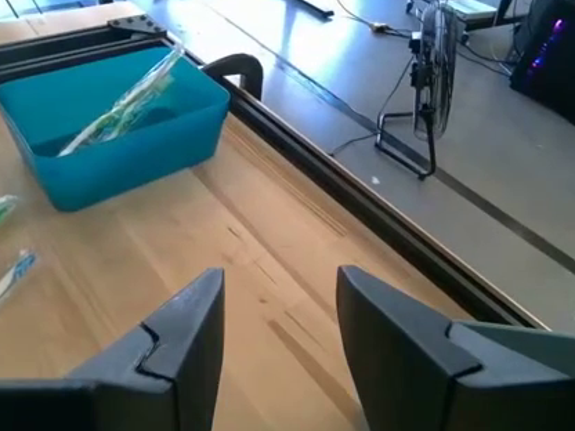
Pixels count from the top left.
Relative to the camera, the surface at 306,123 sits at a depth of 6.9 ft.
Measured from the camera, the surface at 460,100 sits behind the surface at 205,225 by 7.0 ft.
The additional distance from the camera to the surface at 556,4, beyond the surface at 259,362, is 7.0 ft.
Comparing how far the surface at 162,321 and the surface at 308,62 are from the camera, the farther is the surface at 308,62.
